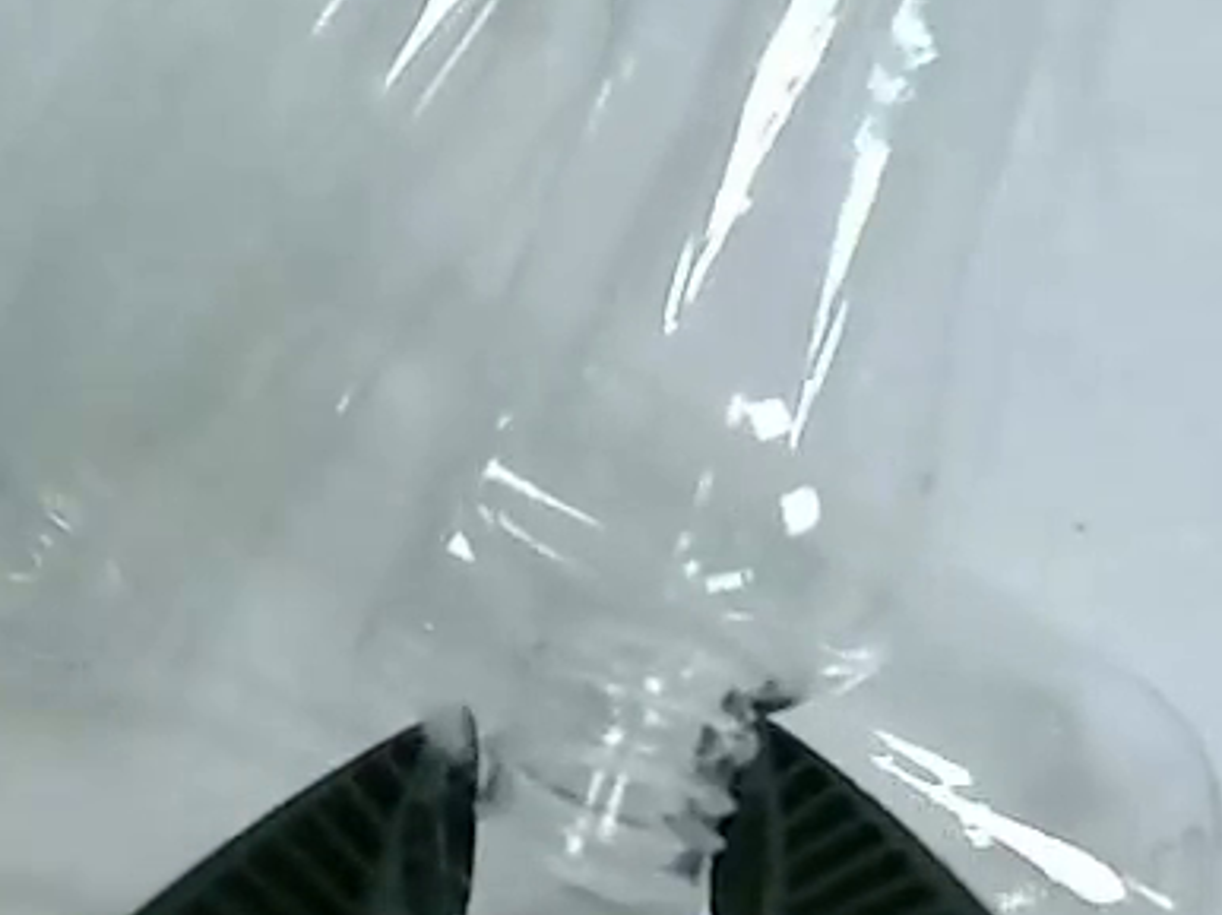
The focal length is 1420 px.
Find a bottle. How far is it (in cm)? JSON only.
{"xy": [318, 99], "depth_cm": 17.0}
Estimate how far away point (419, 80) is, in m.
0.169
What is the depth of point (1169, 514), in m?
0.179
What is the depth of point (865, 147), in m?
0.169
